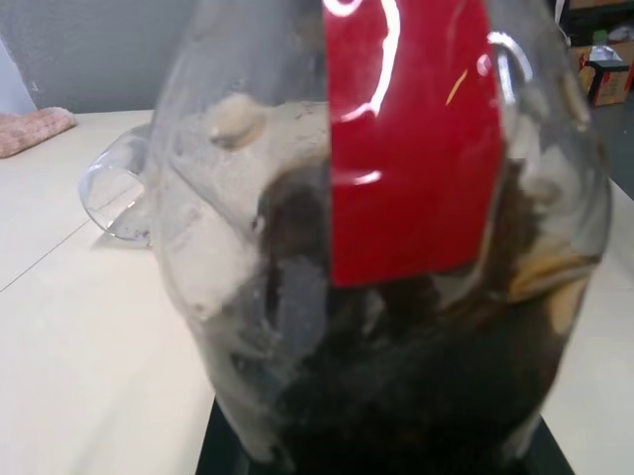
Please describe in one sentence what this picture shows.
A large, blurry, transparent object with a red strip and dark areas fills the foreground, with a clear, cup-like item lying on its side on a white surface behind it.
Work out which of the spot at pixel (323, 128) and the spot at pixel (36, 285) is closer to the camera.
the spot at pixel (323, 128)
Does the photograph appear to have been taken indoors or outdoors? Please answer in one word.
Indoors
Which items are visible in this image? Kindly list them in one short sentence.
Visible are a large transparent object with a red strip, a clear cup-like item, a pinkish fuzzy object, a white surface, a grey wall and some boxes in the background.
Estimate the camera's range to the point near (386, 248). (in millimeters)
98 mm
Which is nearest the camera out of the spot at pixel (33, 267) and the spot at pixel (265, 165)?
the spot at pixel (265, 165)
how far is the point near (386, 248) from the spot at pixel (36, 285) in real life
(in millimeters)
249 mm
